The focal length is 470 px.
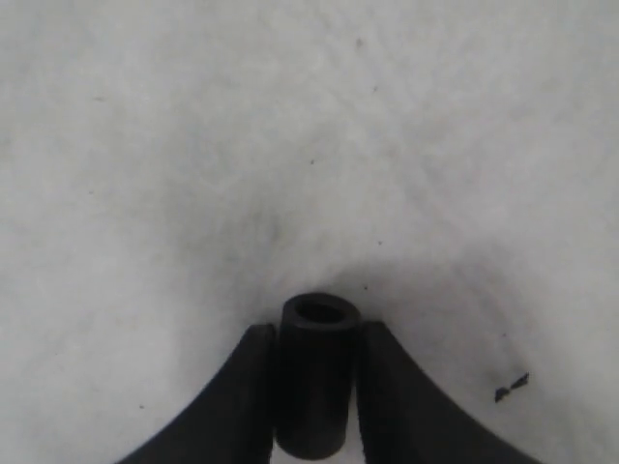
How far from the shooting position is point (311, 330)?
101 mm

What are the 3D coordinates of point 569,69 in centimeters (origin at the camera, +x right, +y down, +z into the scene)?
(5.2, -2.9, 9.7)

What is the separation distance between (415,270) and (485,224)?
0.02 m

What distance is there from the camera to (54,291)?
0.389 feet

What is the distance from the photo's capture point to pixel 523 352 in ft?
0.38

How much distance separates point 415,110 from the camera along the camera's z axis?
0.332ft

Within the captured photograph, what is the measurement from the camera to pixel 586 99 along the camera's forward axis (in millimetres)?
98

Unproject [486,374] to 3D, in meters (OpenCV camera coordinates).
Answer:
(0.042, 0.040, 0.117)

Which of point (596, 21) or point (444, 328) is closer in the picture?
point (596, 21)

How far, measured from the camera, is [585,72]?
0.318 ft

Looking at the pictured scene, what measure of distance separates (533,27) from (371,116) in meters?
0.04

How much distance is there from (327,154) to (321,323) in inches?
1.47

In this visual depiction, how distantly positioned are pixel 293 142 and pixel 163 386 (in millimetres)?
73

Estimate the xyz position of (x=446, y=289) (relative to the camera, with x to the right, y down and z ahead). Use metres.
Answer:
(0.031, 0.019, 0.112)

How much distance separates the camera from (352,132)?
103mm

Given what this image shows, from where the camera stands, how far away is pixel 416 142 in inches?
4.05

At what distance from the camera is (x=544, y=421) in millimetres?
120

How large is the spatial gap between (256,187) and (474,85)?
5.1 centimetres

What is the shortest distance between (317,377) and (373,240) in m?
0.03
